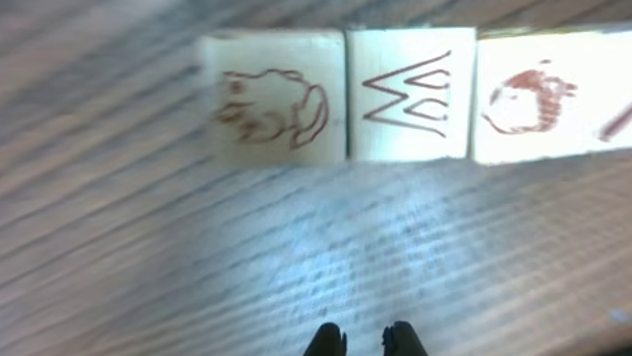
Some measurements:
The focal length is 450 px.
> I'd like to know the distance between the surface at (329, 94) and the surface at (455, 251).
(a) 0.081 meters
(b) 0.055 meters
a
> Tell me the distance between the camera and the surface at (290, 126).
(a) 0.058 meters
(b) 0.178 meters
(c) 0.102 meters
c
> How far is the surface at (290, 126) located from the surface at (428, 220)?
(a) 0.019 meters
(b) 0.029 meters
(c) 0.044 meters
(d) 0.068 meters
d
